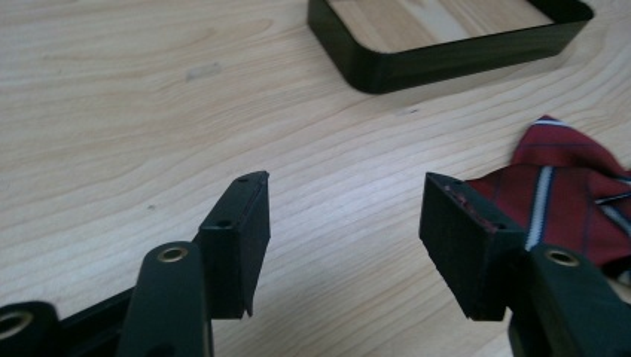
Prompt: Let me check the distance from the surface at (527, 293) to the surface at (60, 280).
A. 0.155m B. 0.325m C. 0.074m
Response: A

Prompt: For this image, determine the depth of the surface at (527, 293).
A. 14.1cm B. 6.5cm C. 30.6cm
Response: B

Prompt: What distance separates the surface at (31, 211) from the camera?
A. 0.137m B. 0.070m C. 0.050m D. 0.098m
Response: A

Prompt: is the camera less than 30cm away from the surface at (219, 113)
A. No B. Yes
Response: B

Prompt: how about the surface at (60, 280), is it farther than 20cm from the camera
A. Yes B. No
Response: B

